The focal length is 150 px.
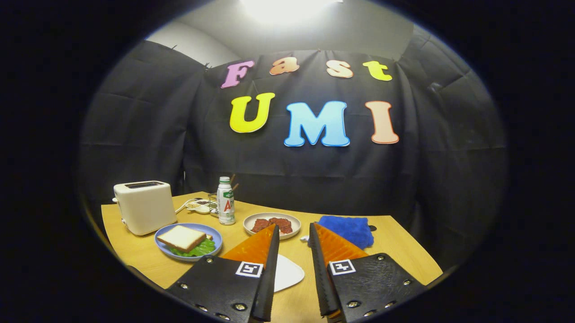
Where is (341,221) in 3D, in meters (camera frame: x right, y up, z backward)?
(0.150, -0.199, -0.389)

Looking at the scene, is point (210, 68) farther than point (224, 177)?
Yes

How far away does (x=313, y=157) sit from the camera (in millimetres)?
739

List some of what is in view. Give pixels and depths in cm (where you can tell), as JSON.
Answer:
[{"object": "blue plate", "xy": [164, 249]}, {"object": "blue cloth", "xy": [348, 229]}, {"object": "divided plate", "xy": [197, 205], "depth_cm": 57.4}, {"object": "white tray", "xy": [287, 272]}, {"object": "cream toaster", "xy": [144, 206]}, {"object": "white bottle", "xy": [225, 201], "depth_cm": 46.0}]

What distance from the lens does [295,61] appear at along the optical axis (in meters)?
0.785

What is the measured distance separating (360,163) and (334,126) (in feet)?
0.849

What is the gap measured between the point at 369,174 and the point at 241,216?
2.135ft

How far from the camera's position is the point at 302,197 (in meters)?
0.747

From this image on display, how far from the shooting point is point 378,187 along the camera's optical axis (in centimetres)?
65.3

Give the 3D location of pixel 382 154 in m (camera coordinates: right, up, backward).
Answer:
(0.478, 0.056, -0.648)

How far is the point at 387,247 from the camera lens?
28.2 centimetres

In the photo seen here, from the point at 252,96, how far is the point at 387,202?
1.125 metres

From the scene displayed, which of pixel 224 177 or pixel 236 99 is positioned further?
pixel 236 99

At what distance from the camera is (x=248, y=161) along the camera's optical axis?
829 mm

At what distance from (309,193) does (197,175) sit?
833 millimetres

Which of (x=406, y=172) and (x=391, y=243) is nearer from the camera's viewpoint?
(x=391, y=243)

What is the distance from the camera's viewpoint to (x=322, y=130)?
0.732m

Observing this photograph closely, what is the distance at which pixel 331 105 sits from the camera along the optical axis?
719 mm
